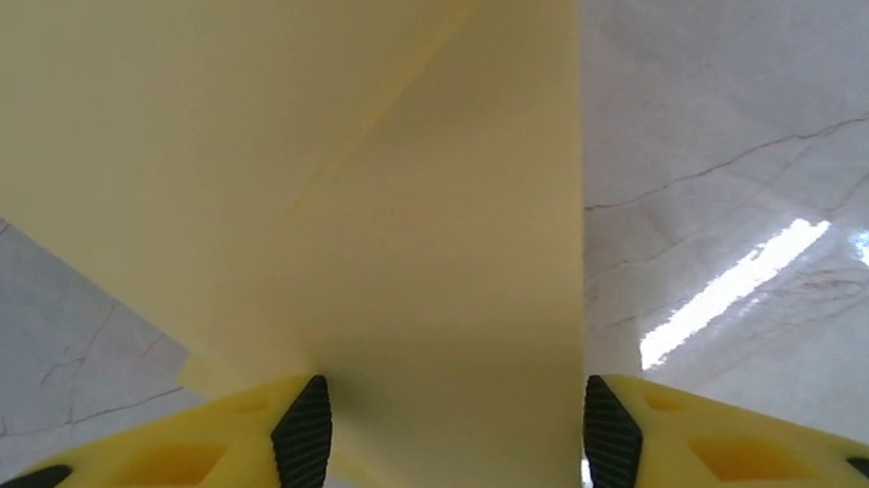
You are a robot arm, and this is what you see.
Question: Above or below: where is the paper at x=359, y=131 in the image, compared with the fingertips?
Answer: above

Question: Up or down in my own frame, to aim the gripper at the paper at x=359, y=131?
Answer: up

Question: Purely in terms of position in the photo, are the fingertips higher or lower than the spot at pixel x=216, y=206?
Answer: lower

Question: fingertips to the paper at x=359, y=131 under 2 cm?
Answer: no

